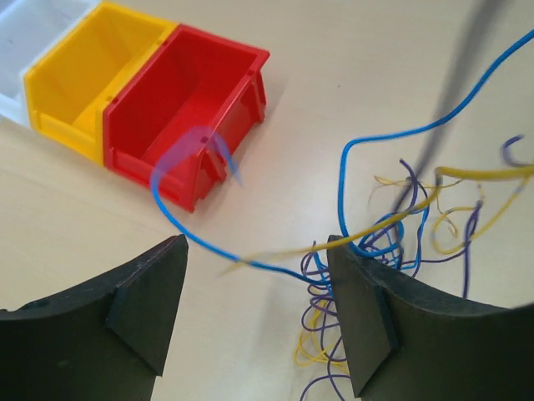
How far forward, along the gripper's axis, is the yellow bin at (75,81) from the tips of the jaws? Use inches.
approx. 11.5 in
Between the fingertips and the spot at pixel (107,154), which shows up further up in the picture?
the spot at pixel (107,154)
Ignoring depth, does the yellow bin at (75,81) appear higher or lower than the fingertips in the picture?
higher
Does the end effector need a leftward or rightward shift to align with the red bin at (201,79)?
left
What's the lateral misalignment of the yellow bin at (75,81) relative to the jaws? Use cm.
23.5 cm to the left
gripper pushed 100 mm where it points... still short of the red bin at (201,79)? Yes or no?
yes
